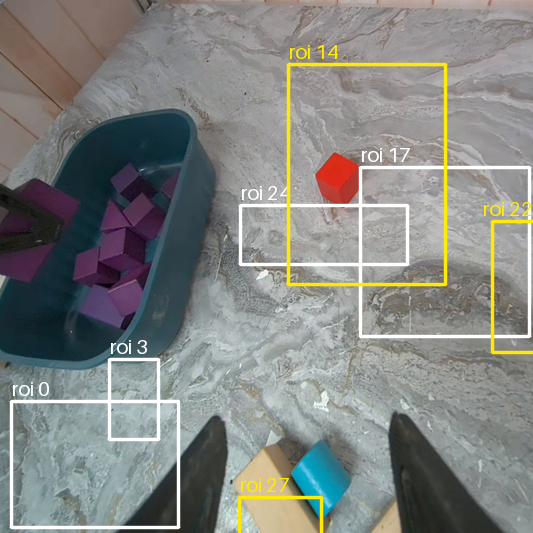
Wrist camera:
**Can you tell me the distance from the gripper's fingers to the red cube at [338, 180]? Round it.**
21 centimeters

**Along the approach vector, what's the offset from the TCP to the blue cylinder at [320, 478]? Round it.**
5 centimeters

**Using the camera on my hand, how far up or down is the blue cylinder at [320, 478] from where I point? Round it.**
down by 11 centimeters

